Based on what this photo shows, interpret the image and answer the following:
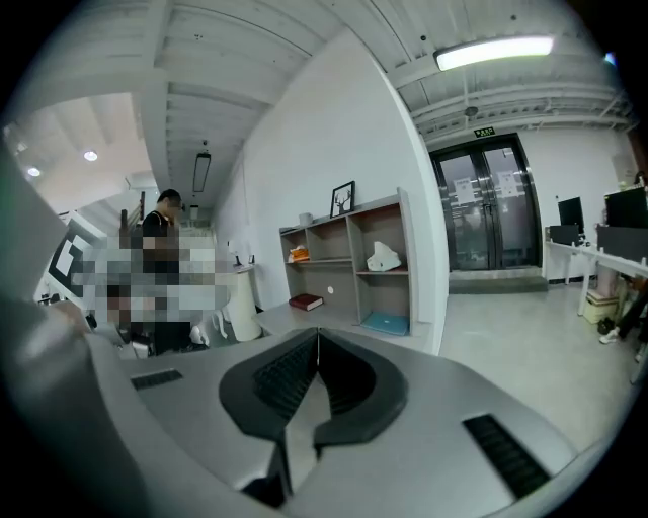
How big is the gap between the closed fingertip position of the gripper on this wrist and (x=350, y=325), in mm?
717

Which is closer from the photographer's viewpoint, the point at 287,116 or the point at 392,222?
the point at 392,222

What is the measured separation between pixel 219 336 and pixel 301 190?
1982 millimetres

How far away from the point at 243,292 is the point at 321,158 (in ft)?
4.461

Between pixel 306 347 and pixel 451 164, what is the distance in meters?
3.657

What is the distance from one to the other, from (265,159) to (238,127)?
0.884 meters

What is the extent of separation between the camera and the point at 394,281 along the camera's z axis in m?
0.705

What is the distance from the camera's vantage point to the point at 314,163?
0.956 m

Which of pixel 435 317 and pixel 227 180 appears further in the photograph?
pixel 227 180

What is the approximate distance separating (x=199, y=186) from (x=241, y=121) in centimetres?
135.9

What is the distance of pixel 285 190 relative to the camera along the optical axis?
48.26 inches

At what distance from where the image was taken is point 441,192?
7.790ft

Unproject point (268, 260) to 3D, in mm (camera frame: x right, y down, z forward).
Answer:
(-584, 64, 1598)

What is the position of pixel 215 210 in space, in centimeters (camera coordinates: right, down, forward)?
(-285.2, -115.8, 348.5)

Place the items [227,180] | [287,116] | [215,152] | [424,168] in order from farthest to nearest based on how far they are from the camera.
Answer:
[227,180], [215,152], [287,116], [424,168]

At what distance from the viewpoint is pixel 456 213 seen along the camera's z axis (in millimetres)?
2256

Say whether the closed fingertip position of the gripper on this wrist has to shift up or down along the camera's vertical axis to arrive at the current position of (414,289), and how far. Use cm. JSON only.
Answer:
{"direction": "down", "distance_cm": 9.0}

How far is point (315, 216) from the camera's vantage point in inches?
40.03

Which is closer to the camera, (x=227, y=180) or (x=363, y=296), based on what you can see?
(x=363, y=296)

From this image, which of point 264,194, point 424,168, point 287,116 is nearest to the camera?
point 424,168

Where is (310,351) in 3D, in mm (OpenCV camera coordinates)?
(-9, 68, 96)

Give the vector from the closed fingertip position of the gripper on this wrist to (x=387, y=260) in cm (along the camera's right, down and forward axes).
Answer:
(28.1, -2.8, 51.5)

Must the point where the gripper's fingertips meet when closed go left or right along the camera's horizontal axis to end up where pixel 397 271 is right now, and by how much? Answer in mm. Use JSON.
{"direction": "right", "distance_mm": 303}

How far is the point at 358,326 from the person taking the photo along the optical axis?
2.328ft

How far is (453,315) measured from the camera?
1507 mm

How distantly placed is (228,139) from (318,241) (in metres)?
2.178

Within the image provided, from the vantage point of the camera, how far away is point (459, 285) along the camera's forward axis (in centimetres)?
205.0
